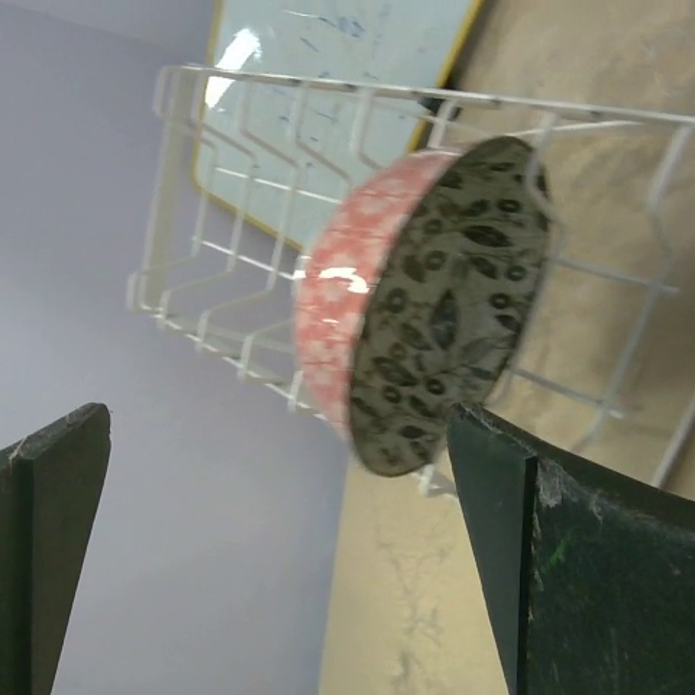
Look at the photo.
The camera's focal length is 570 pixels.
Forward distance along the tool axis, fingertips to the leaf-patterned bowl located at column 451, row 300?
roughly 8.8 centimeters
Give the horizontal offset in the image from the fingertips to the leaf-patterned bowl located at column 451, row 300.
right by 7.3 centimeters
